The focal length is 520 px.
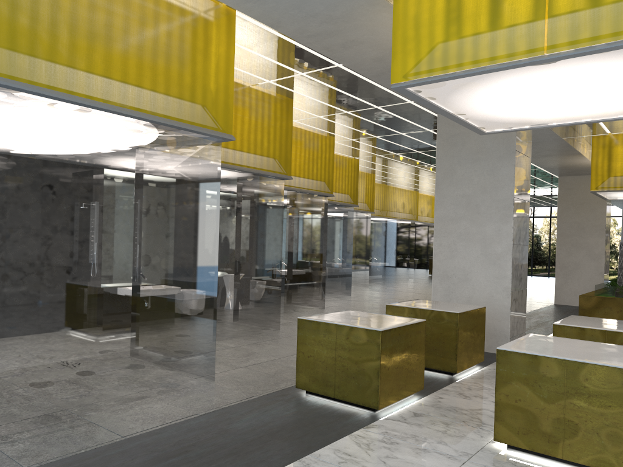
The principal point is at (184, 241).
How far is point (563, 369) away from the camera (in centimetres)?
540

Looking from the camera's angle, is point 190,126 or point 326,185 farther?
point 326,185

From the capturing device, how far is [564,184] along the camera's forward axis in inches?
854

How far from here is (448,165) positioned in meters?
12.0

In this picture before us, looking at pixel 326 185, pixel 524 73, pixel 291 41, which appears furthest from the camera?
pixel 326 185

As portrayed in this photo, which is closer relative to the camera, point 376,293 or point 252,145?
point 252,145

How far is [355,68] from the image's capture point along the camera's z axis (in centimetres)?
915

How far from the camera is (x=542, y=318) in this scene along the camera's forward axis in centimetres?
1704

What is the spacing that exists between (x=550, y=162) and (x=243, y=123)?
13.2 meters

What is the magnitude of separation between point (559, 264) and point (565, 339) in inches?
739

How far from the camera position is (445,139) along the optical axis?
12.0 metres

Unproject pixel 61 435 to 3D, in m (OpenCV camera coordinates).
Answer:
(-1.41, 2.19, 5.87)

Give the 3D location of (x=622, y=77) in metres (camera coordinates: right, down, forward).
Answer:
(4.70, -1.76, 5.57)

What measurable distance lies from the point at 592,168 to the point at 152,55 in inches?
637

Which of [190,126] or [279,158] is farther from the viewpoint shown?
[279,158]

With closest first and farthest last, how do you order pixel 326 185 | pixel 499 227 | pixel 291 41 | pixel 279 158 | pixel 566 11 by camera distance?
1. pixel 566 11
2. pixel 291 41
3. pixel 499 227
4. pixel 279 158
5. pixel 326 185

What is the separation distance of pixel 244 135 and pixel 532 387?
7820 millimetres

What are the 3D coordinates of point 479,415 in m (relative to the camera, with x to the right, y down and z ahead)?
(3.98, 2.36, 7.05)

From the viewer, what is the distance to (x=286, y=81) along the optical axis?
11789 millimetres

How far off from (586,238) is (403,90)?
66.6ft

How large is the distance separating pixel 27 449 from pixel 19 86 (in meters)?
3.89

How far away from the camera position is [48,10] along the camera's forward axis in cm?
596

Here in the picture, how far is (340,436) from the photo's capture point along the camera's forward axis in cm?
609
